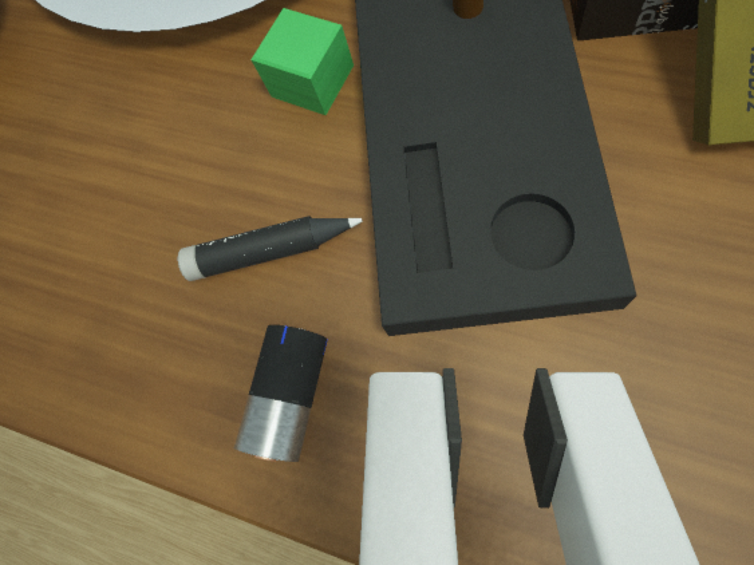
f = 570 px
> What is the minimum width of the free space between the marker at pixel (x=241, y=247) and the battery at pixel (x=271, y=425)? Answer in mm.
33
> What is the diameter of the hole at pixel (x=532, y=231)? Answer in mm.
34
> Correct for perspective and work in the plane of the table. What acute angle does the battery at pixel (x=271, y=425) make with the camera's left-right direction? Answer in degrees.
78
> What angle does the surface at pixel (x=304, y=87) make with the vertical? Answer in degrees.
0
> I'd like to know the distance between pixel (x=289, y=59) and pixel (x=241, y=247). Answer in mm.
91
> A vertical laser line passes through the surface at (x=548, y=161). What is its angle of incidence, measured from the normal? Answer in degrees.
0
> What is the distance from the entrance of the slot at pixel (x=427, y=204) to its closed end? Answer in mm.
5
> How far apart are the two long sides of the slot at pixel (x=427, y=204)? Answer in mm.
15
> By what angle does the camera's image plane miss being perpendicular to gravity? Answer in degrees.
19
